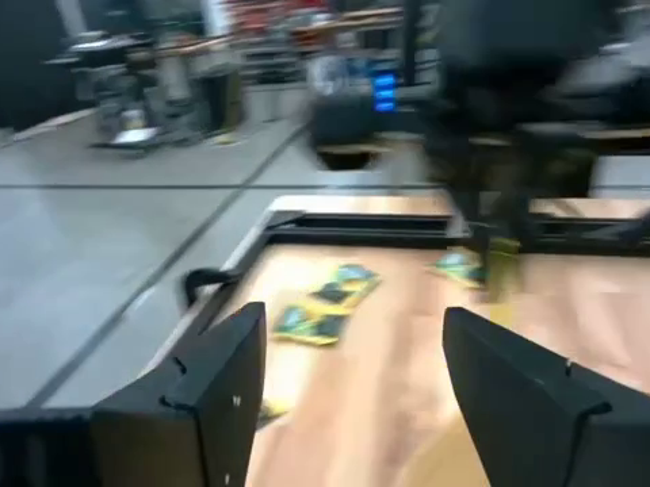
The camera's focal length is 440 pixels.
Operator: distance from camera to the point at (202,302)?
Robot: 56.0 cm from the camera.
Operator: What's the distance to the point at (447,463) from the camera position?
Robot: That's 34.9 cm.
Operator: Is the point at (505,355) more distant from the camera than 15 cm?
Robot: nope
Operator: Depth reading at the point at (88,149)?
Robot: About 453.3 cm.
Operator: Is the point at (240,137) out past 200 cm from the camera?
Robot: yep
